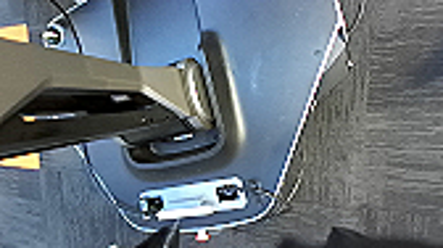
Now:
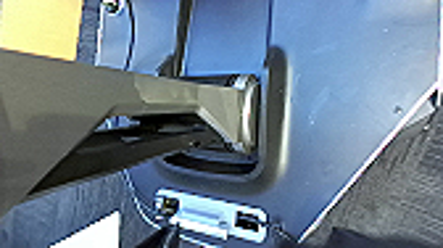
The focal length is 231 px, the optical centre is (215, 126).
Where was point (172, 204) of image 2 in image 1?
[157, 203]
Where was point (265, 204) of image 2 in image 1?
[237, 170]
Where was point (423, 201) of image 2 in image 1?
[380, 137]
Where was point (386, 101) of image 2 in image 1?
[306, 48]
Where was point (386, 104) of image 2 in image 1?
[307, 51]
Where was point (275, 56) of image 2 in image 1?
[208, 39]
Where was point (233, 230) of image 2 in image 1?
[217, 207]
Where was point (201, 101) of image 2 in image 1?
[143, 80]
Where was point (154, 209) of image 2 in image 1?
[139, 212]
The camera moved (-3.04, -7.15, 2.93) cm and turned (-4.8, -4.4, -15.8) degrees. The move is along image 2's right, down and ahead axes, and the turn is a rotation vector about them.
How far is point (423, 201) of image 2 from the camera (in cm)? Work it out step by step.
Match in image 1: (380, 137)
Lens distortion: small
Without the rotation = (380, 137) rotated by (4.8, 4.4, 15.8) degrees = (399, 167)
Parallax in y = 167 - 201 = -34 px
Pixels from centre = 167 - 126 = 41 px
Depth = (focal length * move down - pixels from centre * move ahead) / parallax = (231 * (-7.15) - 41 * 2.93) / (-34) = (-1651.65 - 120.13) / (-34) = -1771.78 / (-34) = 52.1 cm
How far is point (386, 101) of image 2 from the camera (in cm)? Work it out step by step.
Match in image 1: (306, 48)
Lens distortion: small
Without the rotation = (306, 48) rotated by (4.8, 4.4, 15.8) degrees = (352, 55)
Parallax in y = 55 - 101 = -46 px
Pixels from centre = 55 - 126 = -71 px
Depth = (focal length * move down - pixels from centre * move ahead) / parallax = (231 * (-7.15) - (-71) * 2.93) / (-46) = (-1651.65 - (-208.03)) / (-46) = -1443.62 / (-46) = 31.4 cm
